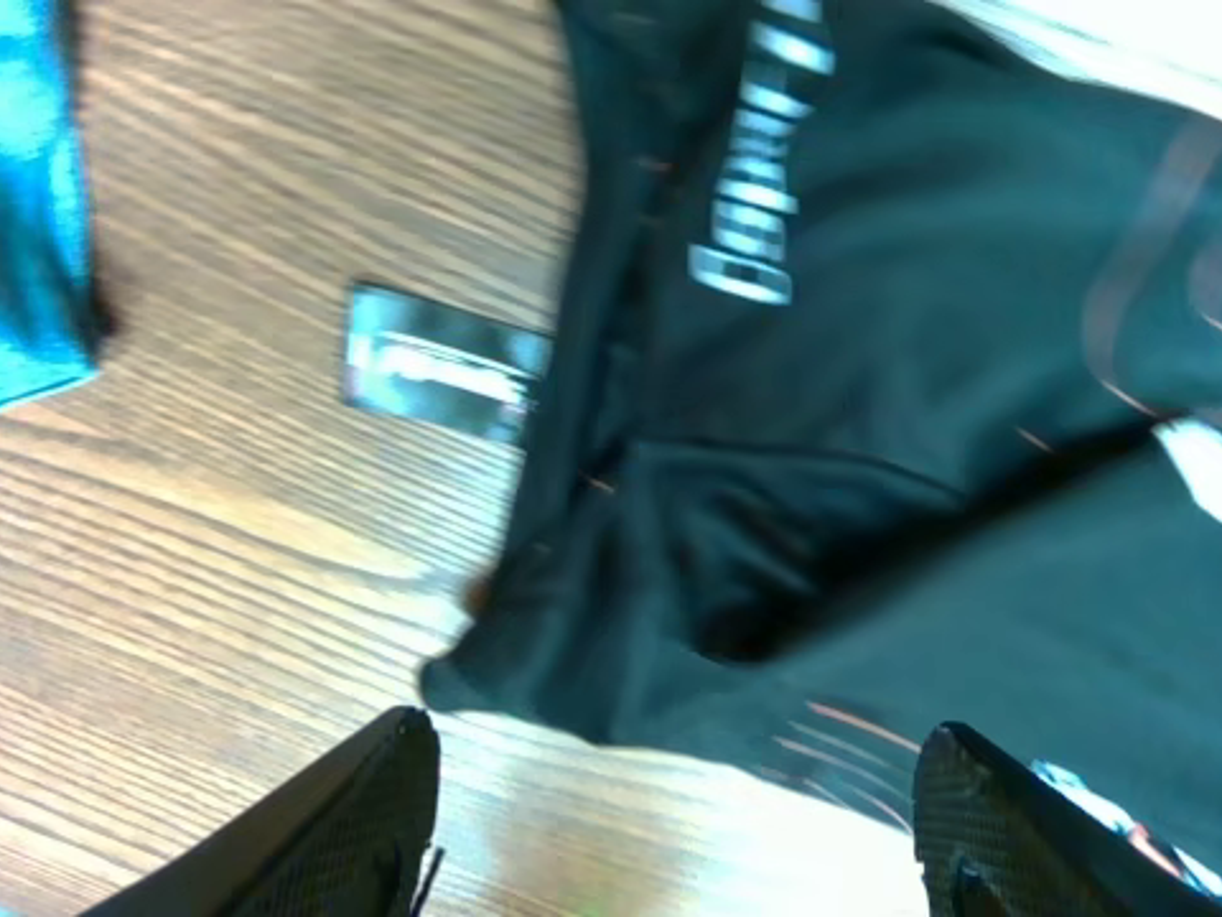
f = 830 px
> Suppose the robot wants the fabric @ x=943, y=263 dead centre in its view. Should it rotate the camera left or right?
Right.
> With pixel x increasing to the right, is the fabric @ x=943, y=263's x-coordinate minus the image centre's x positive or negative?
Positive.
